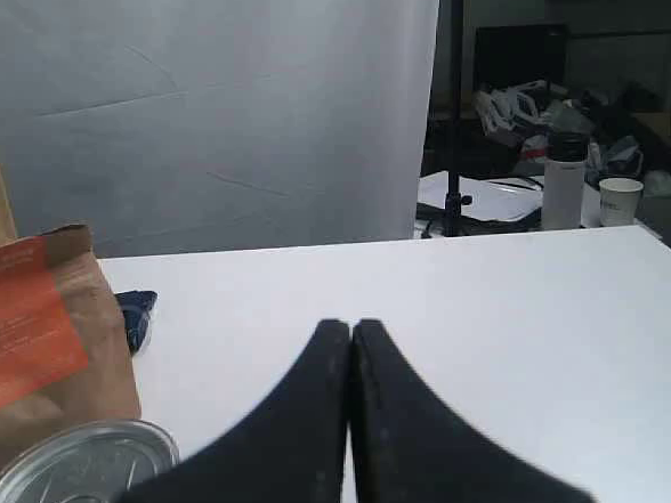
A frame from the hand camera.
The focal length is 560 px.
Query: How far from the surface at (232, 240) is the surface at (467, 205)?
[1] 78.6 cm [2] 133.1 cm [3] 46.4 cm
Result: [3] 46.4 cm
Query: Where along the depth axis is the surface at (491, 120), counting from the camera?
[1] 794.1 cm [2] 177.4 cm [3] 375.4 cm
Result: [3] 375.4 cm
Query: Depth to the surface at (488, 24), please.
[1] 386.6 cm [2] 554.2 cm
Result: [1] 386.6 cm
